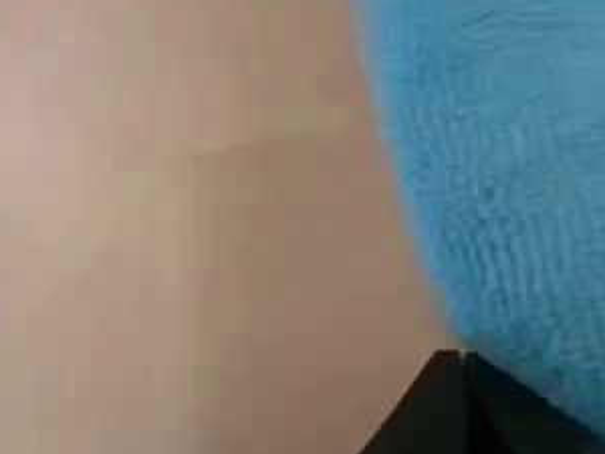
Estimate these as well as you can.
Q: Which is farther from the spot the photo was taken from, point column 384, row 370 or point column 41, row 249?
A: point column 41, row 249
Q: Is point column 307, row 259 nearer than 6.1 cm to the camera or not? Reply YES or NO.
A: NO
Q: Find the distance between point column 444, row 216 and the camera. I need it in centimetres. Number only.
A: 10.7
